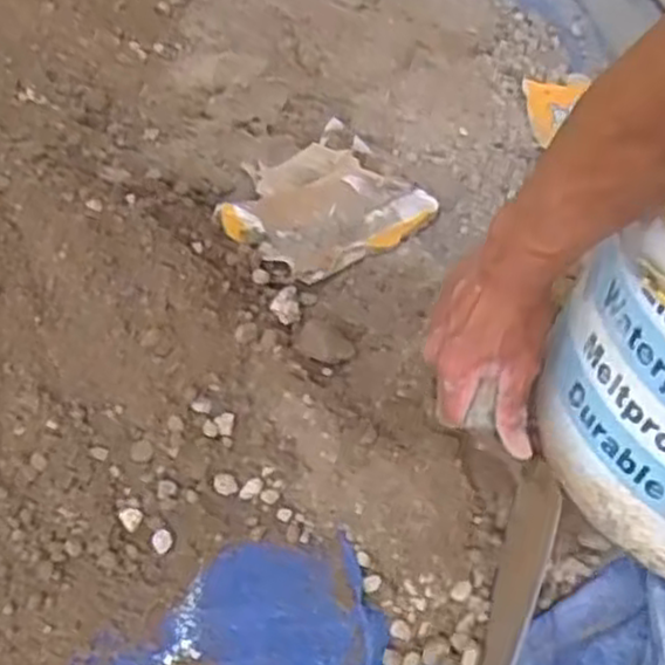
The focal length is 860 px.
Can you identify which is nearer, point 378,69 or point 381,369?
point 381,369

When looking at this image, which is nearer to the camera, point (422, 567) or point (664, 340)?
point (664, 340)

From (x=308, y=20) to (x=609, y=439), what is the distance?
636mm

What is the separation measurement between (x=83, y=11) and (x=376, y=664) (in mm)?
723

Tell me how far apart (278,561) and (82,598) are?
0.130 metres

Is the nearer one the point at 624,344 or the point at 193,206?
the point at 624,344

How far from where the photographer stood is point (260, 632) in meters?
0.565

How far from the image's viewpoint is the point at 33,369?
60.5 cm

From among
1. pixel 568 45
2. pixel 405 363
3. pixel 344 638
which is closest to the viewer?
pixel 344 638

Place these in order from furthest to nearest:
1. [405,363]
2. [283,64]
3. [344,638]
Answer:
[283,64] → [405,363] → [344,638]

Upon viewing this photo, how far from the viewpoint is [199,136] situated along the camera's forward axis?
0.884 metres

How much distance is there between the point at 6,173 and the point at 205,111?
1.045 ft

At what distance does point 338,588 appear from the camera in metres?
0.592

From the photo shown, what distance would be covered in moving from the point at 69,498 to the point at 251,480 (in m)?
0.126

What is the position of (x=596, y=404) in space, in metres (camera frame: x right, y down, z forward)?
(0.174, 0.047, 0.570)

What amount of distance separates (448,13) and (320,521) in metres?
0.780

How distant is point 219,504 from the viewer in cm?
62.4

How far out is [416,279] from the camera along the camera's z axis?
2.523 ft

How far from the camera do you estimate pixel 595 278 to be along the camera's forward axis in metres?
0.574

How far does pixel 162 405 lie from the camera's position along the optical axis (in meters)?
0.631

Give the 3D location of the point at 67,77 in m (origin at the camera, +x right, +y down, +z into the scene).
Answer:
(-0.267, -0.256, 0.861)

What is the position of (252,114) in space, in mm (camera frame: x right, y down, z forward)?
(-87, -236, 926)

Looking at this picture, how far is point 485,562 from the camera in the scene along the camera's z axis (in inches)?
22.61
